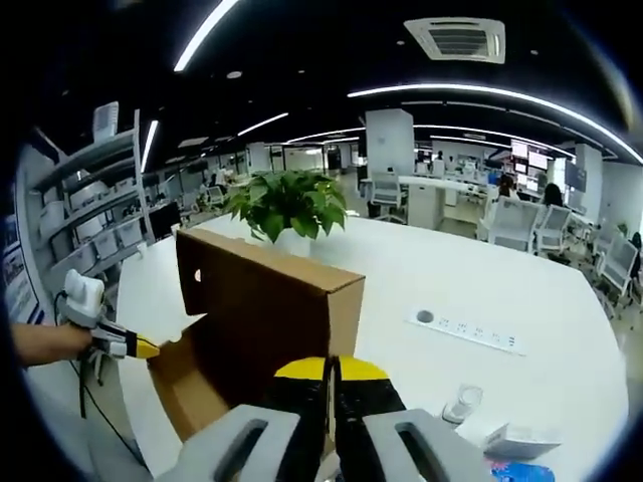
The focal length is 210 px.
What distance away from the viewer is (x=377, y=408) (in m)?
0.06

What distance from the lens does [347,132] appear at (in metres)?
5.07

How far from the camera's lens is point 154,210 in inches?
71.47

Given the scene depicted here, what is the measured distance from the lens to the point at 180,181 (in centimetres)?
478.8

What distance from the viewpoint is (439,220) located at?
320.5 centimetres

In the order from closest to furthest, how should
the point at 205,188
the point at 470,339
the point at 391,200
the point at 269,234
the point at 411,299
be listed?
the point at 470,339 → the point at 411,299 → the point at 269,234 → the point at 391,200 → the point at 205,188

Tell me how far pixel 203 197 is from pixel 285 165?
2.49m

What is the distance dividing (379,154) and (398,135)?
73.4cm

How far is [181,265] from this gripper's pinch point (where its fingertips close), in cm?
29.0

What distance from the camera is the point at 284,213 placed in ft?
1.85

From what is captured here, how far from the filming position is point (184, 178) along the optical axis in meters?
4.86

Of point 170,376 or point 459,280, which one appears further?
point 459,280

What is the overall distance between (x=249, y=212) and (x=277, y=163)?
5763 mm

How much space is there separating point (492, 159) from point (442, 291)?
20.452ft

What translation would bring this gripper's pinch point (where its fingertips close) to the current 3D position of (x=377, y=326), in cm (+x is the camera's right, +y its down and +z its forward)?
(7.9, 8.5, 28.1)

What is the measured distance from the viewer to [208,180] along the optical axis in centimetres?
523.1

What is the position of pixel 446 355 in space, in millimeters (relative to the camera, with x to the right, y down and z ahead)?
(205, 177, 315)

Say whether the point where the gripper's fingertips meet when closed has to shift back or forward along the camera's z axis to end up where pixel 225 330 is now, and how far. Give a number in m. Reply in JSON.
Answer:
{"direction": "forward", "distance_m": 0.155}

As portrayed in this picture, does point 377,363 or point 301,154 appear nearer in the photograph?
point 377,363

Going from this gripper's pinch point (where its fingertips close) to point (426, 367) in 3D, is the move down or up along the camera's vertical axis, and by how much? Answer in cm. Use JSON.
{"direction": "down", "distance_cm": 13.1}

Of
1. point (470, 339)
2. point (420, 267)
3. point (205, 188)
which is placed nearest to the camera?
point (470, 339)

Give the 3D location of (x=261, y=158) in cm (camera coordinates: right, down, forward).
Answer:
(-210.9, -296.5, 556.0)

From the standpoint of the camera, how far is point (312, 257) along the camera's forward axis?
2.374 ft

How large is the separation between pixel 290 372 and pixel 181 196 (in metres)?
6.75

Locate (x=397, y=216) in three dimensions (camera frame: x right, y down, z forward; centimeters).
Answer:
(106.9, -68.8, 336.3)

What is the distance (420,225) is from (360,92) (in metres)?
2.92
